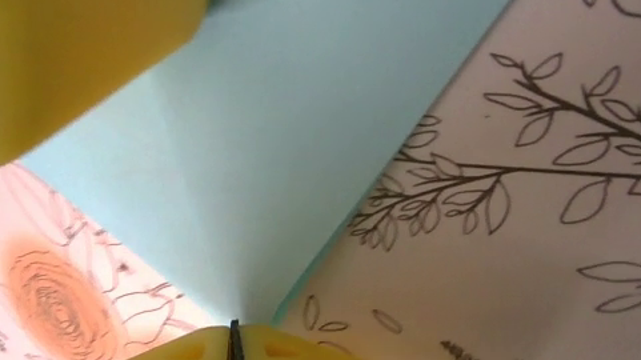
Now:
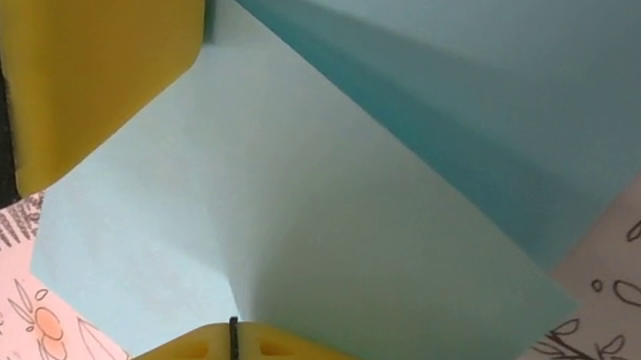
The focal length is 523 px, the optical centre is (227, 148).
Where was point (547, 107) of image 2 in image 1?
out of view
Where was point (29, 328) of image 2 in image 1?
out of view
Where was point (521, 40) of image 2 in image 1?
out of view
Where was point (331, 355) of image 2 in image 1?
on the gripper
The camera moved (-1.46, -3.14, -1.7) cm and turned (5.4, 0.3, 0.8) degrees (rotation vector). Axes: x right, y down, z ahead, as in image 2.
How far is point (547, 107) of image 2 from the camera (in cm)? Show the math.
In image 1: out of view, so can't triangulate
Estimated depth ≈ 7.1 cm
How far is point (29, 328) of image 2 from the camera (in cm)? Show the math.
In image 1: out of view, so can't triangulate
Estimated depth ≈ 15.2 cm
